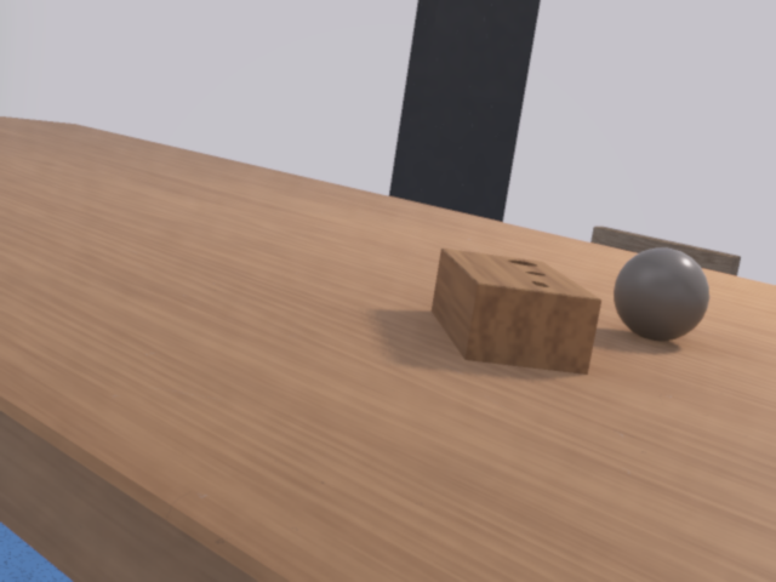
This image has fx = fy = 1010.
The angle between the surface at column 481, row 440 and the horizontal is 0 deg.
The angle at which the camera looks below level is 10 deg.
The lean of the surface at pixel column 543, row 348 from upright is 0 deg.
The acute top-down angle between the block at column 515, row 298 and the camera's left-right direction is 84 deg.
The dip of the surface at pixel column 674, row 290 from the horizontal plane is 75 deg.
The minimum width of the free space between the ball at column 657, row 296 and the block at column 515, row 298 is 33 mm.
